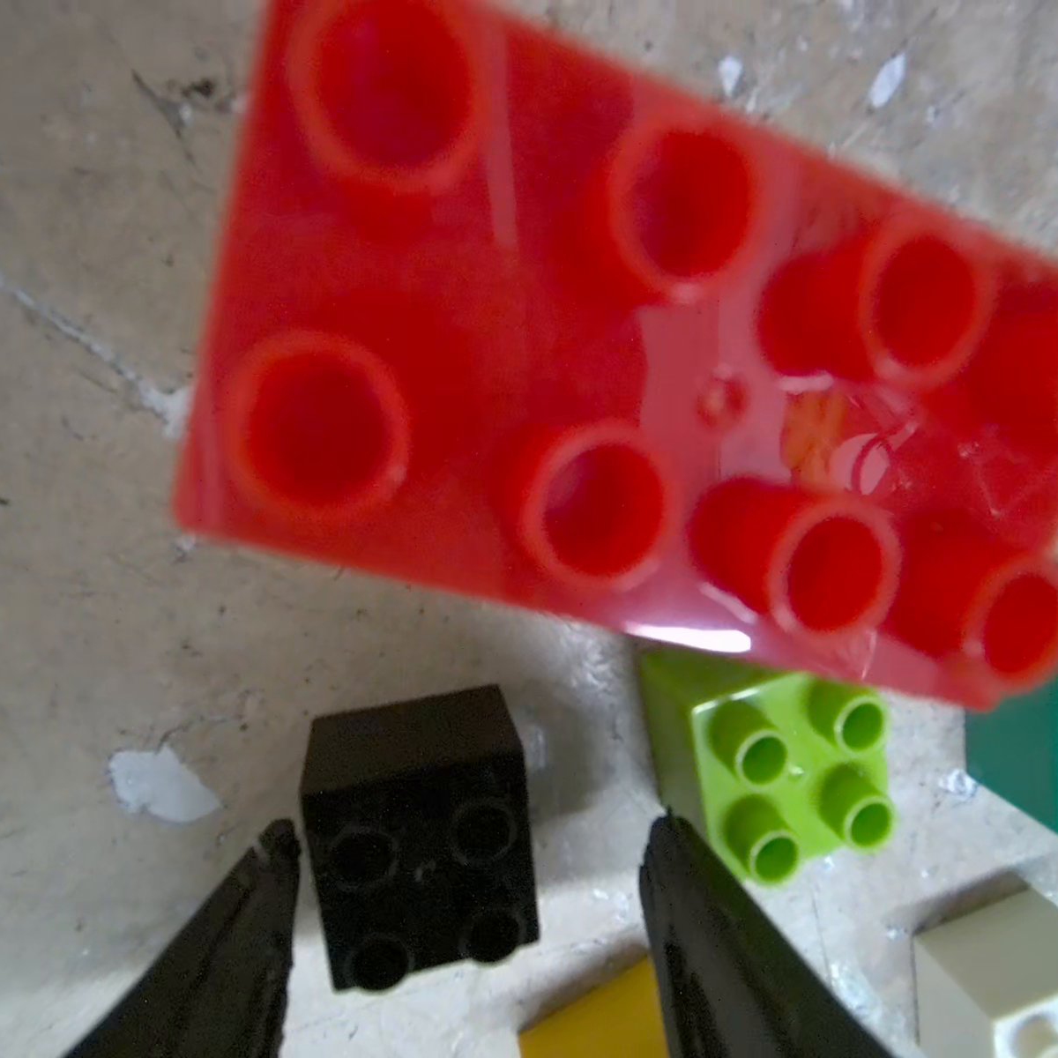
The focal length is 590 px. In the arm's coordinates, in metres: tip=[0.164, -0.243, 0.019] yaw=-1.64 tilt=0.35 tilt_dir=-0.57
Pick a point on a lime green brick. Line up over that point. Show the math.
Lime green brick: pixel (780, 769)
Spot straight below the gripper: (486, 854)
Error right in the image ≈ 0.043 m
Error up in the image ≈ 0.016 m
Image right, in the arm's axes = (cos(yaw), sin(yaw)) = (cos(-1.64), sin(-1.64)) = (-0.069, -0.998)
Image up, in the arm's axes = (-sin(yaw), cos(yaw)) = (0.998, -0.069)
Move = error right · image right + error up · image up = 0.043 · (-0.069, -0.998) + 0.016 · (0.998, -0.069) = (0.013, -0.044) m
New position = tip + move = (0.164, -0.243) + (0.013, -0.044) = (0.177, -0.287) m
Length of the move = √(0.013² + (-0.044)²) = 0.046 m
Lined up before moving (within 0.02 m)? 0.046 ≥ 0.02, so no
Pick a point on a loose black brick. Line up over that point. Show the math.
Loose black brick: pixel (419, 842)
Spot straight below the gripper: (486, 854)
Error right in the image ≈ -0.011 m
Error up in the image ≈ 0.010 m
Image right, in the arm's axes = (cos(yaw), sin(yaw)) = (cos(-1.64), sin(-1.64)) = (-0.069, -0.998)
Image up, in the arm's axes = (-sin(yaw), cos(yaw)) = (0.998, -0.069)
Move = error right · image right + error up · image up = -0.011 · (-0.069, -0.998) + 0.010 · (0.998, -0.069) = (0.011, 0.010) m
New position = tip + move = (0.164, -0.243) + (0.011, 0.010) = (0.175, -0.233) m
Length of the move = √(0.011² + 0.010²) = 0.015 m
Lined up before moving (within 0.02 m)? 0.015 < 0.02, so yes
